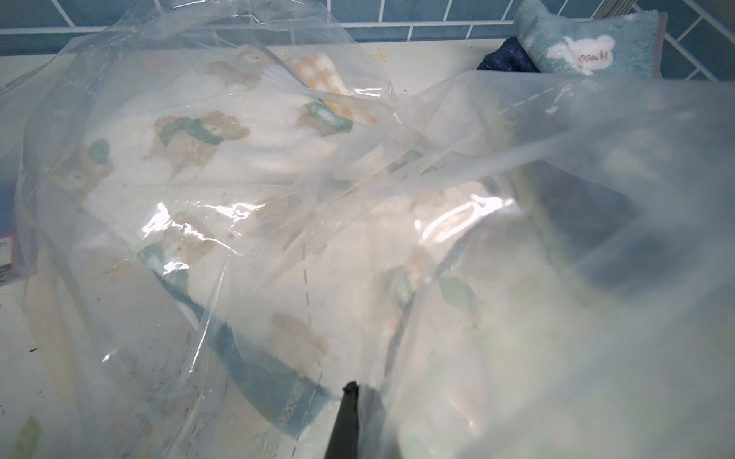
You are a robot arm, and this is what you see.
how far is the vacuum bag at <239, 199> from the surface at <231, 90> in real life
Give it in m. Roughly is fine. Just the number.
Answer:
0.10
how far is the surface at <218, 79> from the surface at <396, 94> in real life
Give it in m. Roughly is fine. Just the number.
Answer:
0.25
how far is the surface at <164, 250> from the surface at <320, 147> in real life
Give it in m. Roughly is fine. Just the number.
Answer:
0.13
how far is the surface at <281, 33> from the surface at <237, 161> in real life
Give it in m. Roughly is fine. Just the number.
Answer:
0.33
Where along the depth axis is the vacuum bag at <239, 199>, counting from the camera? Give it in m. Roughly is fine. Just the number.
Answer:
0.19
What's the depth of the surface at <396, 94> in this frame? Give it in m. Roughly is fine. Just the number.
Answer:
0.39
